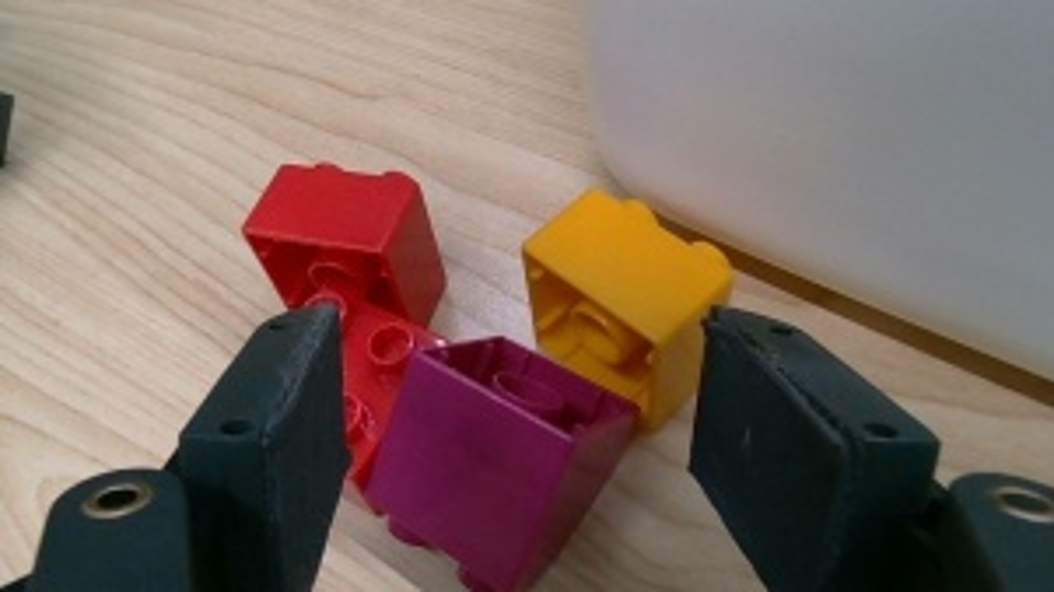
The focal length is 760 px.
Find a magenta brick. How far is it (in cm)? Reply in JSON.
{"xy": [491, 460], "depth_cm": 11.9}
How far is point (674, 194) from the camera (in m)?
0.149
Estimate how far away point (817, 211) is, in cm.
12.9
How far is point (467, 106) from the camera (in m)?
0.205
